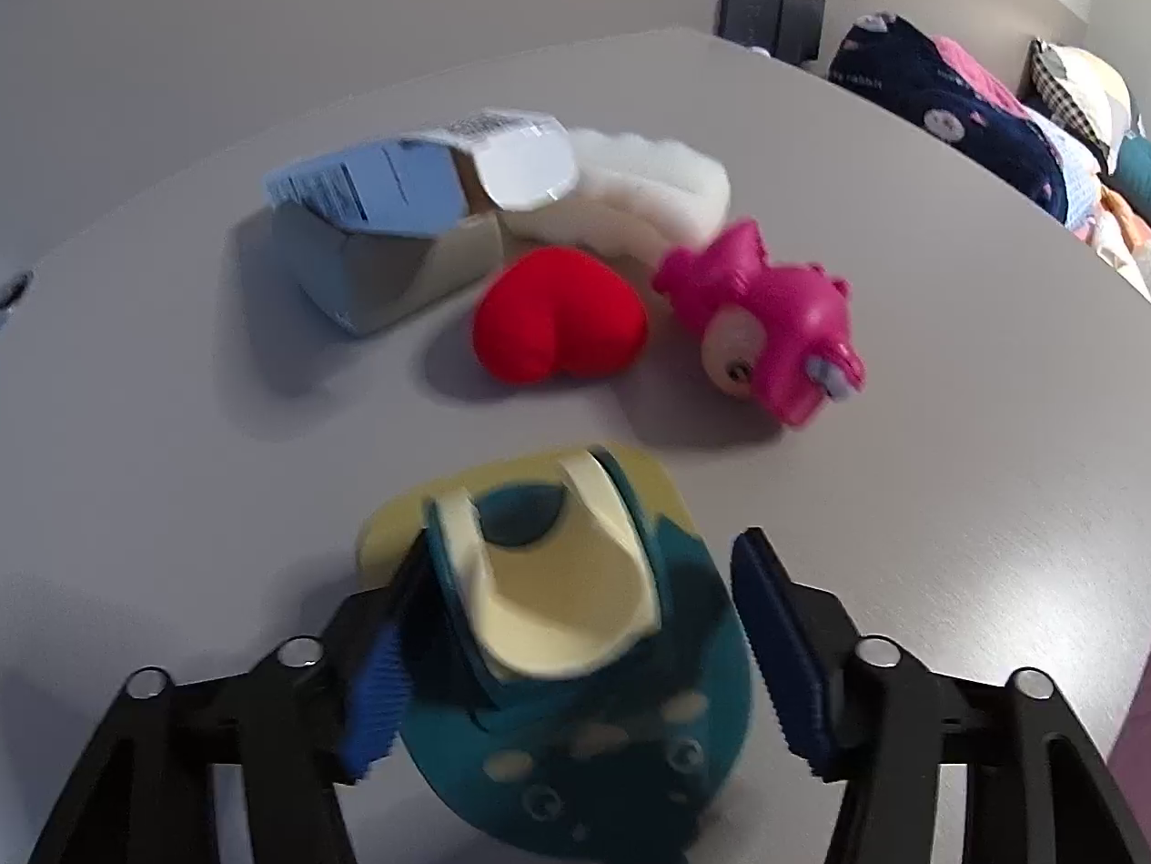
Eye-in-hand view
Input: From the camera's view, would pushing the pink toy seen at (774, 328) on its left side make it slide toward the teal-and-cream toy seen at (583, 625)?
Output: no
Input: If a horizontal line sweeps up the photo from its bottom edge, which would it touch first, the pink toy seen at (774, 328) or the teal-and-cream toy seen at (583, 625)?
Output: the teal-and-cream toy
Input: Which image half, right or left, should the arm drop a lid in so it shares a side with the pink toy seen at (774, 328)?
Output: right
